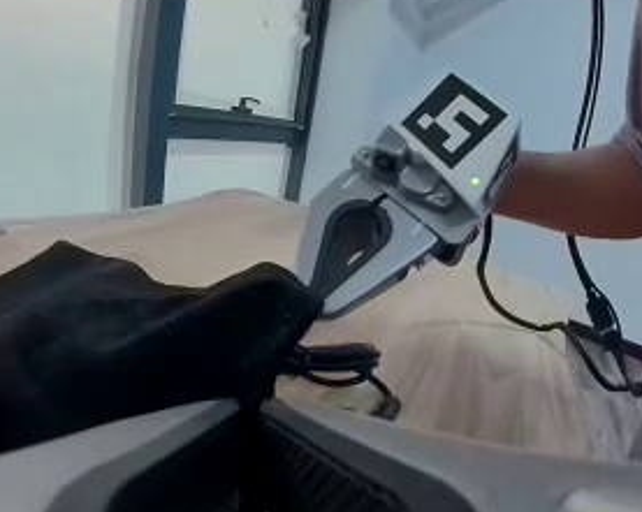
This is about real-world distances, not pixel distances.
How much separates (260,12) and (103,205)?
3.024 feet

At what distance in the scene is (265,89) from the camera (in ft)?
4.320

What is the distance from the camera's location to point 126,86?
2.608 ft

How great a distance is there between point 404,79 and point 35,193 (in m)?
1.985

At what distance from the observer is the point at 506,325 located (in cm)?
44.7

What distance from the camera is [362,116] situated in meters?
1.500

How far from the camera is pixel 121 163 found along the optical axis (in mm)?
875

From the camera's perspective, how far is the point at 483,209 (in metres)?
0.228

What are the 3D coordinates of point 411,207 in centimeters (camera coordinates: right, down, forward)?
(6.5, -3.4, 24.9)

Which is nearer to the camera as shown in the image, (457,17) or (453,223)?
(453,223)

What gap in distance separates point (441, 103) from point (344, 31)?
1.498 metres

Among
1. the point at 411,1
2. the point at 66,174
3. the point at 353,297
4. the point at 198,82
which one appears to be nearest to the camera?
the point at 353,297

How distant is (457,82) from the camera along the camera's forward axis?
0.221 metres

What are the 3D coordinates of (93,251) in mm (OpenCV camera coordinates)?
(-289, -2, 387)

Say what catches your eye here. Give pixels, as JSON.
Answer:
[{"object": "cloth", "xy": [79, 341]}]

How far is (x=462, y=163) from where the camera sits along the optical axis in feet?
0.712

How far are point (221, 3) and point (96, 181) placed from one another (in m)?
0.718

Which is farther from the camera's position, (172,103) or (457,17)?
(457,17)
